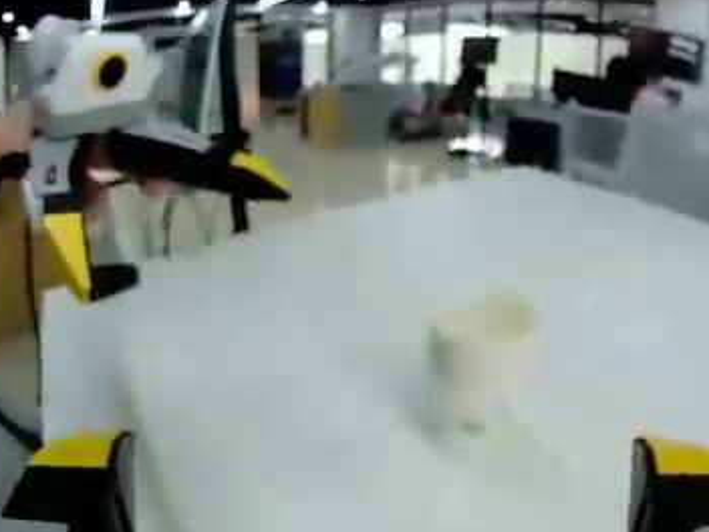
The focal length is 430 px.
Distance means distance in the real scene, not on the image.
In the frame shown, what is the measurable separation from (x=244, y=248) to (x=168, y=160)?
406 mm

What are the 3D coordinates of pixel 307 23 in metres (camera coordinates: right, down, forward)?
(-0.662, -3.205, 4.998)

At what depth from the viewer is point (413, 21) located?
498.7 centimetres

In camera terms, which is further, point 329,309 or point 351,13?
point 351,13

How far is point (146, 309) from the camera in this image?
19.36 inches

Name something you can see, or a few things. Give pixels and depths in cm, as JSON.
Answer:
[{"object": "table", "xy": [317, 468], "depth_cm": 28.9}]

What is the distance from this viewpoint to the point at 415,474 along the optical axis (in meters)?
0.281

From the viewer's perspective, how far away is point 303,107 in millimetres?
5105

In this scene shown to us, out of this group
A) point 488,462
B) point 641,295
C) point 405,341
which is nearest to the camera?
point 488,462

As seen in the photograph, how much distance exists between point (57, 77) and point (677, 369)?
1.917 feet

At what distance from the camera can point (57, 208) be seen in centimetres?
17.4

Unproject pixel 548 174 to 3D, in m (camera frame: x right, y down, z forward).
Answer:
(0.543, -0.255, 1.091)

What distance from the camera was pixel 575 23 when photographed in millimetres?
4197

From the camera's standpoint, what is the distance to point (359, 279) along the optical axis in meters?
0.559

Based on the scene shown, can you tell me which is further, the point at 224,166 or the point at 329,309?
the point at 329,309

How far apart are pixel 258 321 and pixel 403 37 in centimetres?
555.7

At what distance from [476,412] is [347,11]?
19.161 feet

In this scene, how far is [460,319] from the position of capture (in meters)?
0.266
